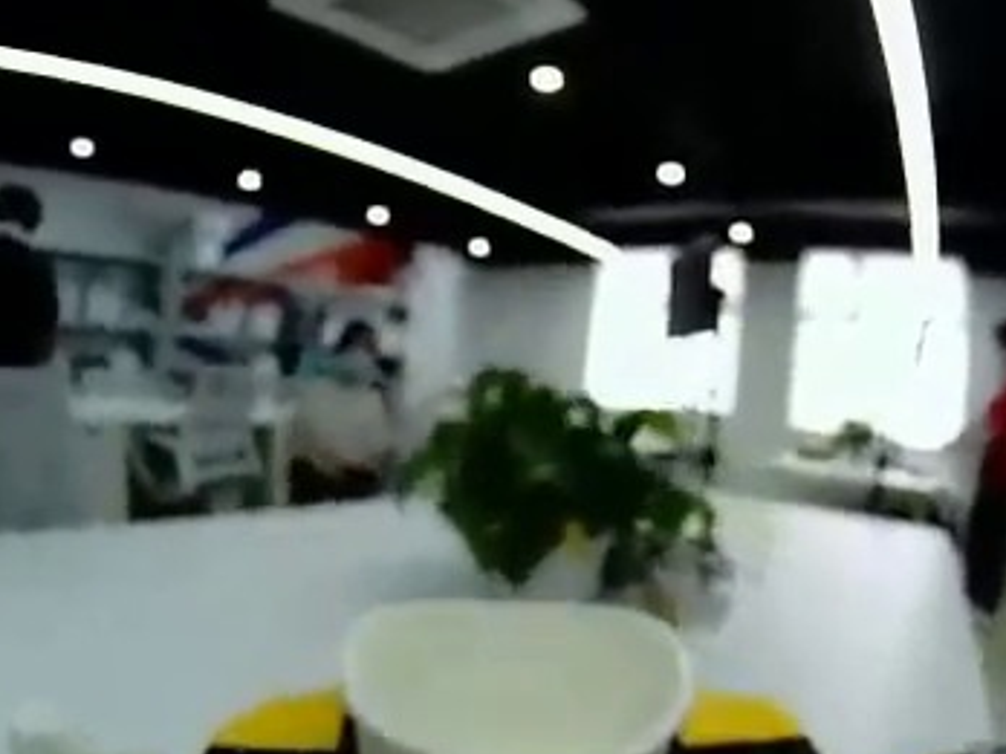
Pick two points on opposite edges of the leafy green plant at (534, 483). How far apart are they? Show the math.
True size ~ 38.9 cm
Edge pixels: (418, 450), (713, 534)
Size in pixels = sqrt((713 - 418)**2 + (534 - 450)**2) = 307 px
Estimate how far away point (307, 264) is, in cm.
568.9
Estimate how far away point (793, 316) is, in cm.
513.2
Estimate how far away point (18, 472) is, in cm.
78.9
